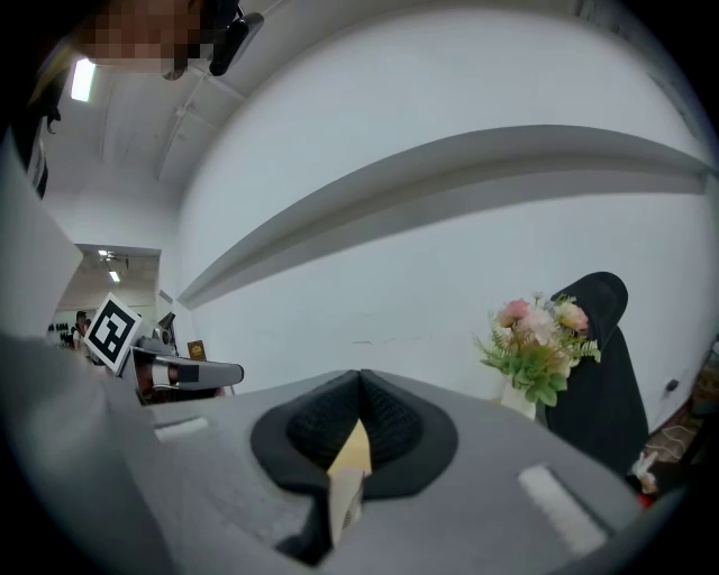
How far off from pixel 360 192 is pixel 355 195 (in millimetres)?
23

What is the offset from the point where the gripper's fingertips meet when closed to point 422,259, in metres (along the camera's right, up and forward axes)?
(0.210, 0.139, 0.418)

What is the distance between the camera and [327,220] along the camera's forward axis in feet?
2.23

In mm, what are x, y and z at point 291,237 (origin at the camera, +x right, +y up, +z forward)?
(-330, 237, 767)

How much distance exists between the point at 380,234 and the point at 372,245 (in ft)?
0.16

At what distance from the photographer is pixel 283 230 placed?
70.7 centimetres

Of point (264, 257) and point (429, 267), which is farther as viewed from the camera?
point (264, 257)

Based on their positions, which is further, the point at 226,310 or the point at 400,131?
the point at 226,310

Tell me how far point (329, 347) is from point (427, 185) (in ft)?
2.34

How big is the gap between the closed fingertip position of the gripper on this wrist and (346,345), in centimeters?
56.1

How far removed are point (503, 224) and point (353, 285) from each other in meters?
0.55

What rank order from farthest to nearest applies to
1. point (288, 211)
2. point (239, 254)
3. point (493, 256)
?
point (239, 254)
point (288, 211)
point (493, 256)

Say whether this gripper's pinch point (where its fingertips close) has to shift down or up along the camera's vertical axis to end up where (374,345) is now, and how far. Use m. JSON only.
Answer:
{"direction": "down", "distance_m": 0.159}

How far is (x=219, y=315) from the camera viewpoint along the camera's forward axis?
3.692 ft

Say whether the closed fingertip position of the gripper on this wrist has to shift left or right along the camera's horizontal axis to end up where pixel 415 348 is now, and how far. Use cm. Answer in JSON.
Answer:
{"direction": "right", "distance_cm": 19.0}

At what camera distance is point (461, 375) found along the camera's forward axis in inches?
18.30

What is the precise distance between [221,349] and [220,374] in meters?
1.45

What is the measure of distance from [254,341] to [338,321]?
0.64m

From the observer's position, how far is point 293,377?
29.98 inches

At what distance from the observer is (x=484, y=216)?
44.0 cm

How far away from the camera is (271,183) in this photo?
575 mm

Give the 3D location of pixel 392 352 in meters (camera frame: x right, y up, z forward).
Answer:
(0.113, -0.228, 0.562)

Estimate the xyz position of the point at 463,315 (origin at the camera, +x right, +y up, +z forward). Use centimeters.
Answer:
(31.8, -8.7, 47.1)

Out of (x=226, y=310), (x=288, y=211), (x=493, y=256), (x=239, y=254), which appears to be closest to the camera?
(x=493, y=256)

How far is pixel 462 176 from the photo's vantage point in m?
0.46

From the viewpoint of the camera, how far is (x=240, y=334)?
3.186ft

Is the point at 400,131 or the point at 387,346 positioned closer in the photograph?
the point at 400,131
